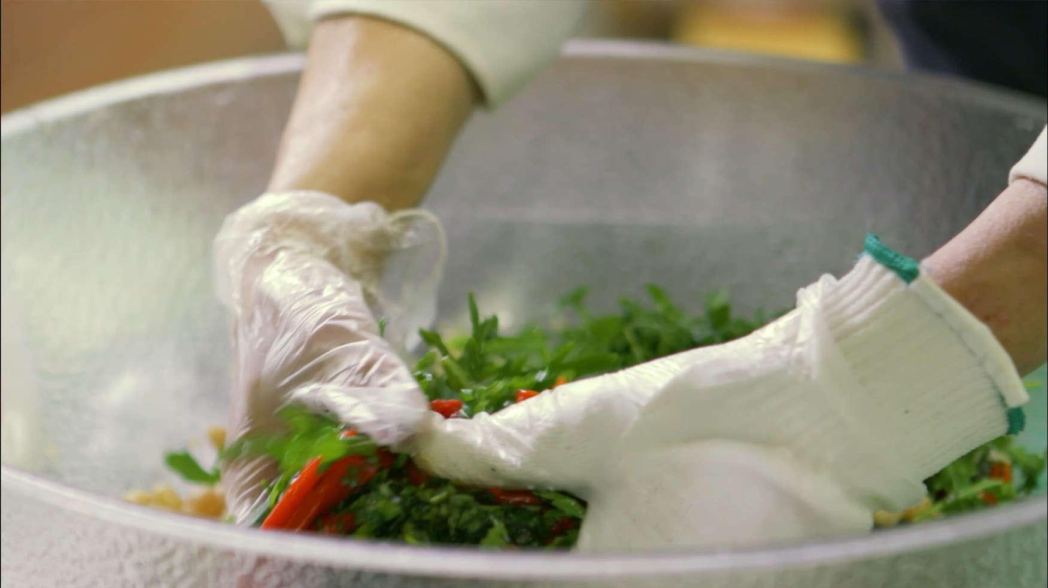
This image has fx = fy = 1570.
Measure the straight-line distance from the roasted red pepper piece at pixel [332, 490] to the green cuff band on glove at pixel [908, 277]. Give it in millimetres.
217

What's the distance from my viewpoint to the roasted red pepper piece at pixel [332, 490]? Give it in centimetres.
56.7

